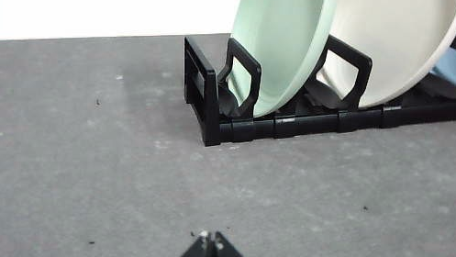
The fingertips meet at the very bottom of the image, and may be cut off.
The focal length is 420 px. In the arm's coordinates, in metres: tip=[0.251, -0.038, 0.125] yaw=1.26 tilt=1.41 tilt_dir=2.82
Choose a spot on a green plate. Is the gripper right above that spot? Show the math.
Green plate: at (284, 26)
Spot straight below the gripper: below the picture
Error right in the picture ≈ 0.080 m
Error up in the picture ≈ 0.365 m
Picture right, in the arm's axes = (cos(yaw), sin(yaw)) = (cos(1.26), sin(1.26)) = (0.306, 0.952)
Picture up, in the arm's axes = (-sin(yaw), cos(yaw)) = (-0.952, 0.306)
Move = error right × picture right + error up × picture up = 0.080 × (0.306, 0.952) + 0.365 × (-0.952, 0.306) = (-0.323, 0.188) m
Goal = tip + move = (0.251, -0.038) + (-0.323, 0.188) = (-0.072, 0.150) m
Length of the move = √((-0.323)² + 0.188²) = 0.374 m
Lined up (within 0.02 m)? 0.374 ≥ 0.02, so no
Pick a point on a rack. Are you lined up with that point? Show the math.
Rack: at (214, 97)
Spot straight below the gripper: below the picture
Error right in the picture ≈ 0.006 m
Error up in the picture ≈ 0.274 m
Picture right, in the arm's axes = (cos(yaw), sin(yaw)) = (cos(1.26), sin(1.26)) = (0.306, 0.952)
Picture up, in the arm's axes = (-sin(yaw), cos(yaw)) = (-0.952, 0.306)
Move = error right × picture right + error up × picture up = 0.006 × (0.306, 0.952) + 0.274 × (-0.952, 0.306) = (-0.259, 0.090) m
Goal = tip + move = (0.251, -0.038) + (-0.259, 0.090) = (-0.008, 0.052) m
Length of the move = √((-0.259)² + 0.090²) = 0.274 m
Lined up (within 0.02 m)? 0.274 ≥ 0.02, so no
